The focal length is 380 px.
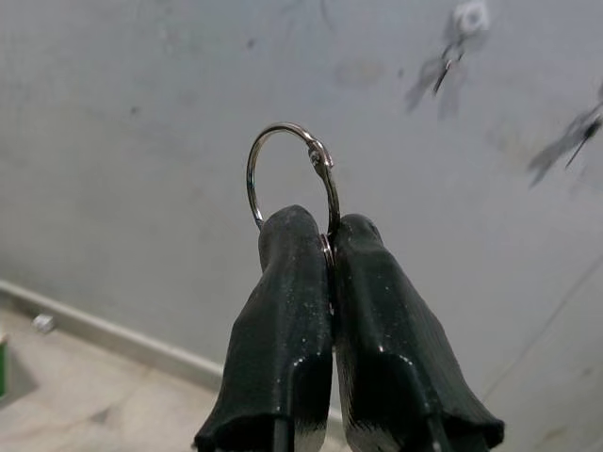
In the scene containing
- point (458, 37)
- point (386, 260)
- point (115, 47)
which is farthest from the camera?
point (115, 47)

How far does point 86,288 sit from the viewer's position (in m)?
0.953

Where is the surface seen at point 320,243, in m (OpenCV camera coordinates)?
(0.004, 0.005, 0.085)

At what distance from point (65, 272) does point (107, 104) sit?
0.439m

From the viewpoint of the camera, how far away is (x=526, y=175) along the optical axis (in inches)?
25.57

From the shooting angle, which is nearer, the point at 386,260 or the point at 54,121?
the point at 386,260

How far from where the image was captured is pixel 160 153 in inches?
31.05

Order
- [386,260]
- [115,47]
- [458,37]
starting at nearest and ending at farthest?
[386,260], [458,37], [115,47]

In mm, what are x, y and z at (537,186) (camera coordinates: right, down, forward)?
(408, -62, 654)

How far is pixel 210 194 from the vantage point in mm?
790

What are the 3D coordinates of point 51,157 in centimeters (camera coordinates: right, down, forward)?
(-54.3, -14.2, 82.9)

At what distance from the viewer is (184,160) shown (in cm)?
78.3

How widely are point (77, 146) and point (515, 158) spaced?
85.9 cm

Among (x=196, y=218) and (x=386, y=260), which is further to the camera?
(x=196, y=218)

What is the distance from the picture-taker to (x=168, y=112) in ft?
2.522

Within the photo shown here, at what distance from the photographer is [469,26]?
568 millimetres

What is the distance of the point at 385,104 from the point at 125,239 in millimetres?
629

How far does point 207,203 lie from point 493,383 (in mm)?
743

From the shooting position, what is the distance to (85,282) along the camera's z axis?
94.5cm

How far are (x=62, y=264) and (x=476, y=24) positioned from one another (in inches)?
39.36

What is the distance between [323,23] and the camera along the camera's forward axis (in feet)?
1.989
